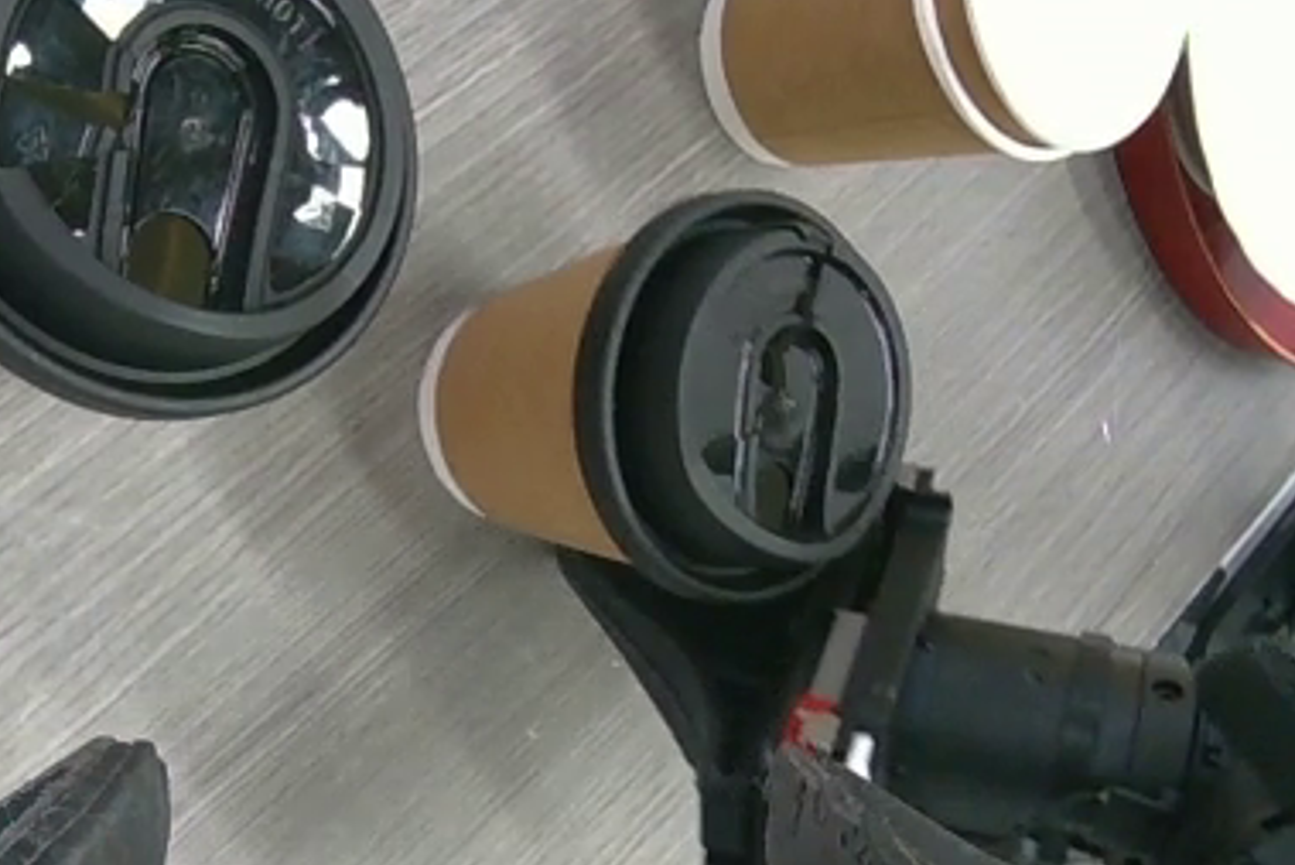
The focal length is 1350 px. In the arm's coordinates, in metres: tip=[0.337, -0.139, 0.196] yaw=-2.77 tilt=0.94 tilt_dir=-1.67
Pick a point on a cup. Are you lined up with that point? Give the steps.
Cup: pixel (674, 408)
Going straight down, the gripper lands at: (43, 639)
Error right in the image ≈ 0.096 m
Error up in the image ≈ 0.048 m
Image right, in the arm's axes = (cos(yaw), sin(yaw)) = (cos(-2.77), sin(-2.77)) = (-0.932, -0.363)
Image up, in the arm's axes = (-sin(yaw), cos(yaw)) = (0.363, -0.932)
Move = error right * image right + error up * image up = 0.096 * (-0.932, -0.363) + 0.048 * (0.363, -0.932) = (-0.072, -0.080) m
New position = tip + move = (0.337, -0.139) + (-0.072, -0.080) = (0.265, -0.219) m
Length of the move = sqrt((-0.072)^2 + (-0.080)^2) = 0.108 m
Lined up (within 0.02 m)? 0.108 >= 0.02, so no
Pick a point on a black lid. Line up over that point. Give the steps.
Black lid: pixel (141, 121)
Going straight down, the gripper lands at: (43, 639)
Error right in the image ≈ -0.010 m (as if seen from straight overhead; perspective puts the point's pixel right of the landing spot)
Error up in the image ≈ 0.088 m
Image right, in the arm's axes = (cos(yaw), sin(yaw)) = (cos(-2.77), sin(-2.77)) = (-0.932, -0.363)
Image up, in the arm's axes = (-sin(yaw), cos(yaw)) = (0.363, -0.932)
Move = error right * image right + error up * image up = -0.010 * (-0.932, -0.363) + 0.088 * (0.363, -0.932) = (0.041, -0.078) m
New position = tip + move = (0.337, -0.139) + (0.041, -0.078) = (0.378, -0.217) m
Length of the move = sqrt(0.041^2 + (-0.078)^2) = 0.088 m
Lined up already (within 0.02 m)? 0.088 >= 0.02, so no
